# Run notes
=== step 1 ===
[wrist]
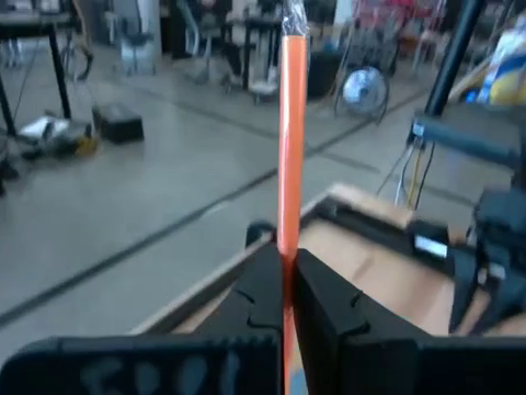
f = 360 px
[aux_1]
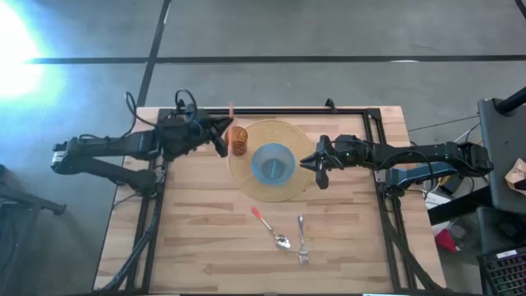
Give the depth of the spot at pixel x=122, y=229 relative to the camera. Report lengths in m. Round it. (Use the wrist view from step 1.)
2.0 m
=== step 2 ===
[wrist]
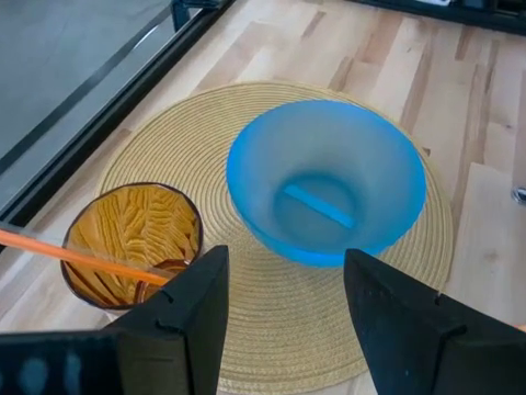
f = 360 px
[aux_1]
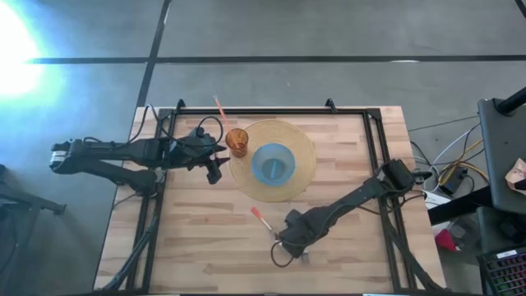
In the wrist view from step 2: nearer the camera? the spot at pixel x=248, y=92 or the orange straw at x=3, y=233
the orange straw at x=3, y=233
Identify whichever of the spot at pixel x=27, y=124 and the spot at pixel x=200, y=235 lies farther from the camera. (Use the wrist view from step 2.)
the spot at pixel x=27, y=124
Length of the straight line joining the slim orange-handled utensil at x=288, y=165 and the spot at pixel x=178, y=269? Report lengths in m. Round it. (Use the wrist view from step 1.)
1.7 m
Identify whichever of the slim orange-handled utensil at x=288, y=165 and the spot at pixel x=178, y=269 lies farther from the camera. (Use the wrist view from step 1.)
the spot at pixel x=178, y=269
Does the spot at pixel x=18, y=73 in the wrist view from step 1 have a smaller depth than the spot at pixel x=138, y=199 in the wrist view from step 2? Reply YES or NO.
NO
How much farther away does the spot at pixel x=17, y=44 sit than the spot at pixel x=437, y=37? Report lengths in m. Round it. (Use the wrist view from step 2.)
1.4 m
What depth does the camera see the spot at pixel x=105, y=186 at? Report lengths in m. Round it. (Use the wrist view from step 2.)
0.4 m
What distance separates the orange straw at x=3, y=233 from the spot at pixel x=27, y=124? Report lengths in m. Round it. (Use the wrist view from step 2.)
1.7 m
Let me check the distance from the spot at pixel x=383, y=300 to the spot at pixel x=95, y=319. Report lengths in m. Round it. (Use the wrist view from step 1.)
1.3 m
